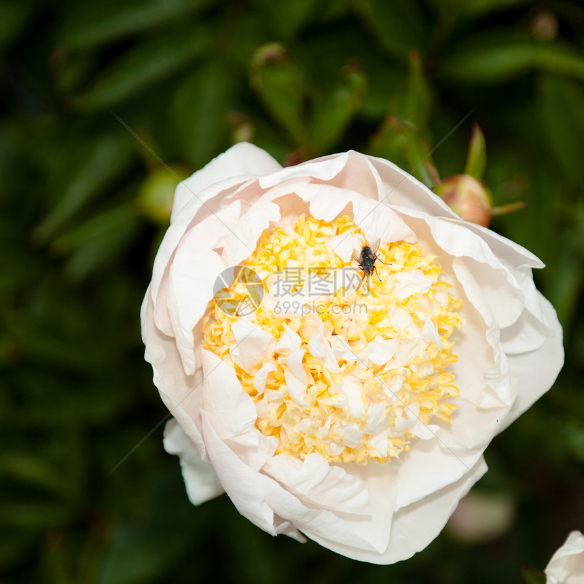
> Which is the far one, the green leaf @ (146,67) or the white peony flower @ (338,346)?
the green leaf
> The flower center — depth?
0.245 meters
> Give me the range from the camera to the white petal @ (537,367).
0.265 meters
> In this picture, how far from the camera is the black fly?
0.248 meters
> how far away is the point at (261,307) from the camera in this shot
0.244 meters
